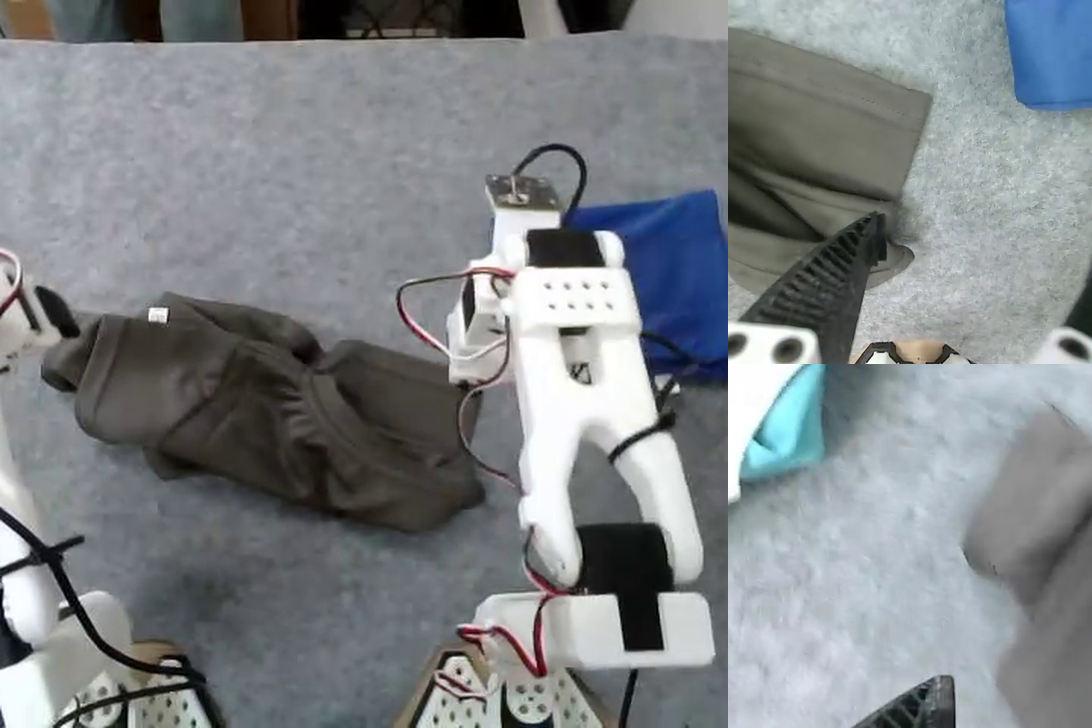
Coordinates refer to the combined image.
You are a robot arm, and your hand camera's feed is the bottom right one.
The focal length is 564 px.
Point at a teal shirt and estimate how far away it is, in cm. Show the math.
Pixel: (784, 425)
Edge pixels: (771, 407), (825, 437)
Size in the image = √((825 - 771)² + (437 - 407)²) = 62 px
Actual size ≈ 2.1 cm
Distance = focal length × actual size / size in the image = 564 × 2.1 / 62 = 19.1 cm
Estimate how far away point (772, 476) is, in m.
0.21
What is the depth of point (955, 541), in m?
0.22
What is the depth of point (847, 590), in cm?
22.2
